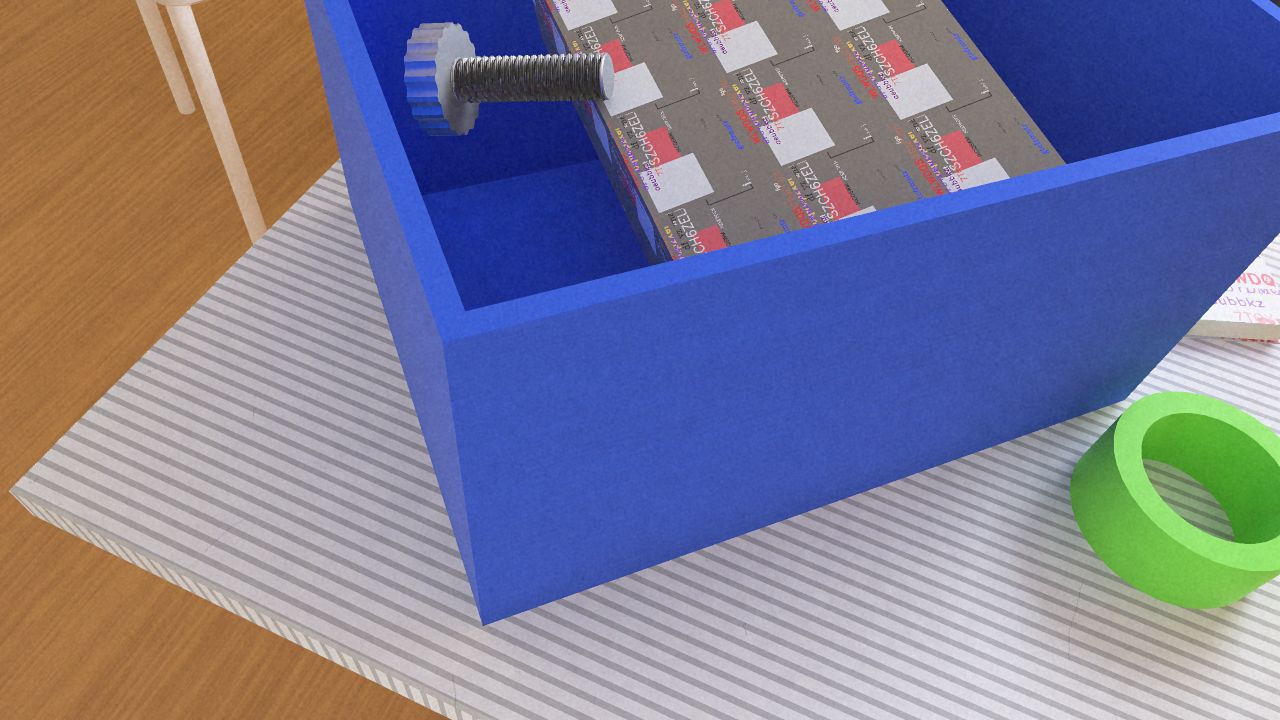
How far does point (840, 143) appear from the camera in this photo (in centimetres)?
37.1

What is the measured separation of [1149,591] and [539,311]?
0.381 metres

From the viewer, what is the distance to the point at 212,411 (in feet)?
1.581

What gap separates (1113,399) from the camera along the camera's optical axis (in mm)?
533

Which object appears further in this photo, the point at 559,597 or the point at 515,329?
the point at 559,597

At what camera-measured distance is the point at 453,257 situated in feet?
1.835

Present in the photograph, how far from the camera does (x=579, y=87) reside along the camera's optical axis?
380mm

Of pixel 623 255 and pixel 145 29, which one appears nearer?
pixel 623 255

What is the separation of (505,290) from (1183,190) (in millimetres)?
355

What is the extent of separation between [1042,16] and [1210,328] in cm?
23.0

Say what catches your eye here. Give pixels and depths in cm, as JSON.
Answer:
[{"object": "bolt", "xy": [467, 79], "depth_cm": 38.8}]

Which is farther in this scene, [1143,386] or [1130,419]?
[1143,386]

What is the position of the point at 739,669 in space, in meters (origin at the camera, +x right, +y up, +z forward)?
(0.047, -0.146, 0.424)

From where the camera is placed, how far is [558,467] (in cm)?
33.2

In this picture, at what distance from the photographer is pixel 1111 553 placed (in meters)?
0.468

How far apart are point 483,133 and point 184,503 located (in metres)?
0.279

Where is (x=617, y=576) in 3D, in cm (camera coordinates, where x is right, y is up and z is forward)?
(-1.1, -10.7, 44.3)

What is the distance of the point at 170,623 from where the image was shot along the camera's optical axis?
1.096m
